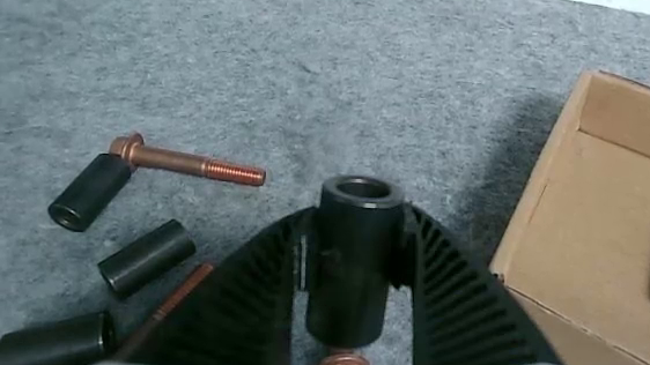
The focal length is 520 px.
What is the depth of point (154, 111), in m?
0.292
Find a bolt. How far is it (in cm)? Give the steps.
Position in the image: (130, 147)
Opposite edges: (112, 143), (260, 185)
Apparent size = √((260 − 112)² + (185 − 143)²) = 154 px
Real size ≈ 7.4 cm
Depth = focal length × real size ÷ apparent size = 520 × 7.4 ÷ 154 = 25.0 cm
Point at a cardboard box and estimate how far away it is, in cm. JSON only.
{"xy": [636, 161], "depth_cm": 29.8}
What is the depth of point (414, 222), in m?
0.122
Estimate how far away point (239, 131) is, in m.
0.287
